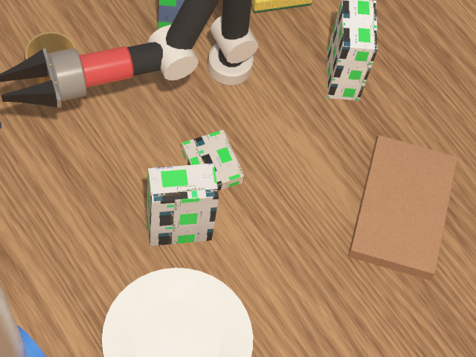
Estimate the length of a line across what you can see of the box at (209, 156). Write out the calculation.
True size ≈ 9.6 cm
Opposite edges: (201, 137), (224, 188)
Apparent size = √((224 - 201)² + (188 - 137)²) = 56 px
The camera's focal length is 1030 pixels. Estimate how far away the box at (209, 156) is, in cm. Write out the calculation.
Distance = focal length × true size / apparent size = 1030 × 9.6 / 56 = 176.6 cm
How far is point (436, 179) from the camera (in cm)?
171.6
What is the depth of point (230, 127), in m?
1.759
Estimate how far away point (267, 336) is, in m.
1.592
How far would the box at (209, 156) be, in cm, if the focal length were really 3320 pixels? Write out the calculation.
Distance = focal length × true size / apparent size = 3320 × 9.6 / 56 = 569.1 cm
